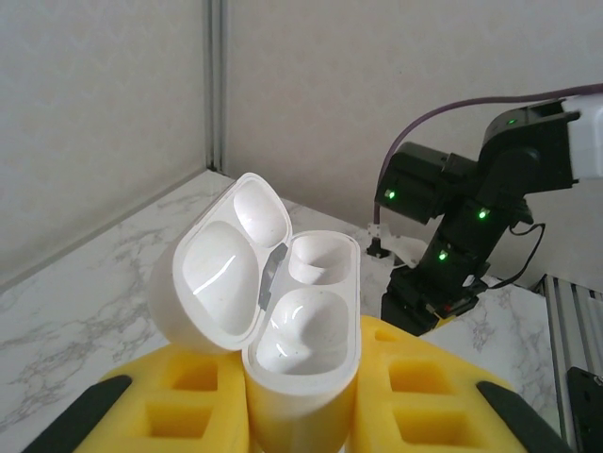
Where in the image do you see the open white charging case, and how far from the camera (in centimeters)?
(306, 322), 7.7 centimeters

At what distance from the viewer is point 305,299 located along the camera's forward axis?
0.259 feet

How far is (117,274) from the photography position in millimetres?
540

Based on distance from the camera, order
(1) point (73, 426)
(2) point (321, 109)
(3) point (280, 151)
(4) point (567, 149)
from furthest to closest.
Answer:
(3) point (280, 151)
(2) point (321, 109)
(4) point (567, 149)
(1) point (73, 426)

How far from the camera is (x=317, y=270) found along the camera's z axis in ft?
0.31

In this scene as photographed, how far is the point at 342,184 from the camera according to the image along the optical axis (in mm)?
771

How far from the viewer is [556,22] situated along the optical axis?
49.6 centimetres

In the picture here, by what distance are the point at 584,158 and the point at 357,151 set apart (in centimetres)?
46.9

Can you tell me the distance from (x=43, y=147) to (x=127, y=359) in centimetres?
31.0

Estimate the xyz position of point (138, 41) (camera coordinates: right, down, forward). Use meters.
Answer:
(-0.255, -0.292, 0.576)

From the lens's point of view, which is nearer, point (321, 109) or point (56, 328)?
point (56, 328)

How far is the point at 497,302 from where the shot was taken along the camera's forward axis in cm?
59.6

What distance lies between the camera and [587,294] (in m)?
0.64

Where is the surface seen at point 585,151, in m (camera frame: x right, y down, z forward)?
(0.212, -0.055, 0.270)

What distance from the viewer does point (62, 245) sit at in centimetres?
57.8

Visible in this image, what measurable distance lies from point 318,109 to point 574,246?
0.52 m

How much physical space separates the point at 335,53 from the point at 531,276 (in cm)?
55.1

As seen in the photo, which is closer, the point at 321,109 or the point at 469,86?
the point at 469,86
